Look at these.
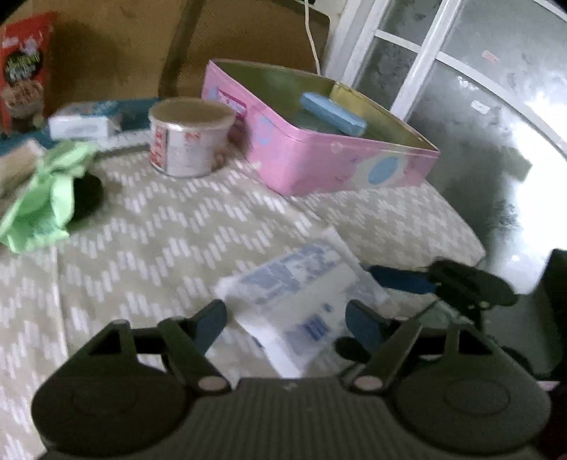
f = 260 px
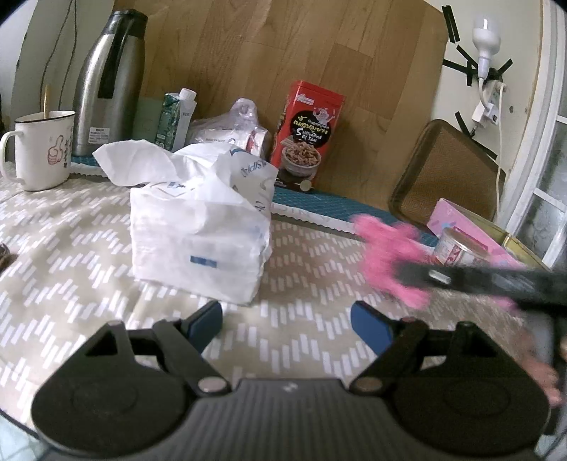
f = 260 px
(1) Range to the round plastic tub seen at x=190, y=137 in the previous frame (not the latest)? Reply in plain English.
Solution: Roughly 7.6 inches from the viewpoint.
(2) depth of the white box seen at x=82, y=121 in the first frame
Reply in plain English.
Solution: Close to 8.1 inches.
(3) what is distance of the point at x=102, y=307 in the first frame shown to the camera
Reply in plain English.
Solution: Depth: 4.8 inches.
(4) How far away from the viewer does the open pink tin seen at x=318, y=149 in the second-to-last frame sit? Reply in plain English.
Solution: Approximately 8.5 inches.
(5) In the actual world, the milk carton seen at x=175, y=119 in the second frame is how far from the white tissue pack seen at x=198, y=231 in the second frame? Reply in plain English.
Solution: 12.7 inches
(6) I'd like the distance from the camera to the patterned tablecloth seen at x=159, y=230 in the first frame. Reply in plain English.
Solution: The depth is 6.8 inches.
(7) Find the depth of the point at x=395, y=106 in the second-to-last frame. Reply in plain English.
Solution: Roughly 19.5 inches.
